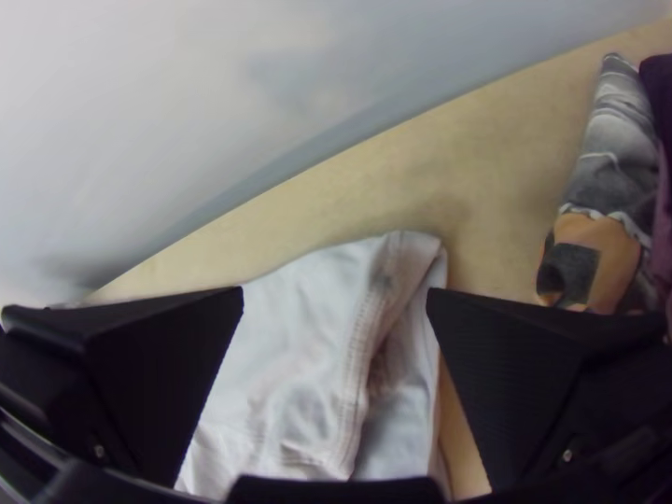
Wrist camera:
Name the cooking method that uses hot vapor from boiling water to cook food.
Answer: Steaming.
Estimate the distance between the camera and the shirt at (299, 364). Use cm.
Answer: 19.1
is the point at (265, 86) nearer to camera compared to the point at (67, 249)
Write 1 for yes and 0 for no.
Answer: 1
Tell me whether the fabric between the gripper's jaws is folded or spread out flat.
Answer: It is folded, with layers and a thick seam visible.
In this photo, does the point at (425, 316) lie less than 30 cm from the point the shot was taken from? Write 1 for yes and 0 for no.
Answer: 1
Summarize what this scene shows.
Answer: A gripper with two dark jaws is positioned over a piece of pale cloth on a beige surface. More fabric, including gray patterned and dark purple pieces, lies at the right edge. A plain, pale blue-gray area fills the upper left.
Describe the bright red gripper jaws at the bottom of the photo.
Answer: The jaws are black, not red.
